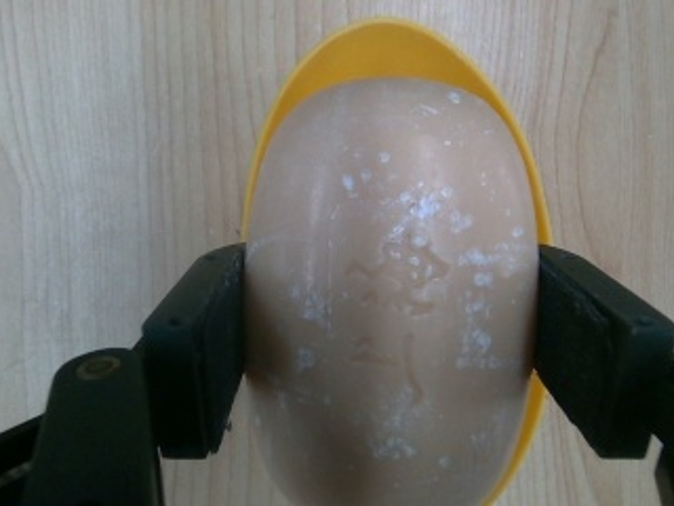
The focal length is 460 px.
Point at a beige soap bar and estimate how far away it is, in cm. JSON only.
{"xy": [394, 256], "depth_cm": 7.3}
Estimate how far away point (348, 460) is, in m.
0.08
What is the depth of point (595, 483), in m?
0.17
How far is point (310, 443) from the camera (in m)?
0.08
